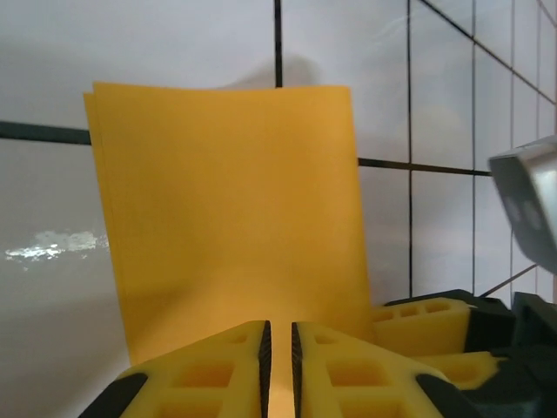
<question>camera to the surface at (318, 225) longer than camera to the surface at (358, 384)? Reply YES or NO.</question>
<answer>YES.</answer>
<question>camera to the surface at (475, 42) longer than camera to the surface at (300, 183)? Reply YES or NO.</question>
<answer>YES.</answer>
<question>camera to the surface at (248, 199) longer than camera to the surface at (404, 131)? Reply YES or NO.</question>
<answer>NO.</answer>
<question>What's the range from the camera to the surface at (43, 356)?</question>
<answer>Somewhere near 8.1 cm.</answer>
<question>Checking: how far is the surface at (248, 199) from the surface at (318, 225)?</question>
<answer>About 3.1 cm, straight-line.</answer>
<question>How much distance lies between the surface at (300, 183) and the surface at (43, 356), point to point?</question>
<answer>About 9.2 cm apart.</answer>
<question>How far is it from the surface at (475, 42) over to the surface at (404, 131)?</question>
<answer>My estimate is 13.7 cm.</answer>
